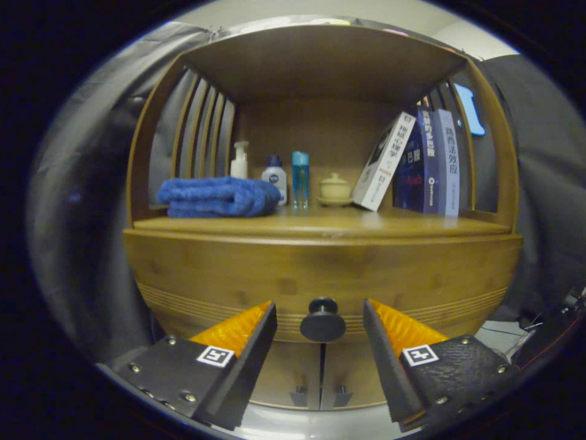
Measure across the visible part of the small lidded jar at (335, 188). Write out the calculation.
Physical size ≈ 6.7 cm
Edges: (320, 188), (350, 189)
Apparent size = √((350 − 320)² + (189 − 188)²) = 30 px
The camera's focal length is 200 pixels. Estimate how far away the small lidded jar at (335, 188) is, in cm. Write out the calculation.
Depth = focal length × physical size / apparent size = 200 × 6.7 / 30 = 44.7 cm
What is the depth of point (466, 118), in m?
0.255
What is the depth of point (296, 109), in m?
0.489
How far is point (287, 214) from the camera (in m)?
0.304
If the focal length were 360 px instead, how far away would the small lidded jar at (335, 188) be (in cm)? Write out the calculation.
Depth = focal length × physical size / apparent size = 360 × 6.7 / 30 = 80.4 cm
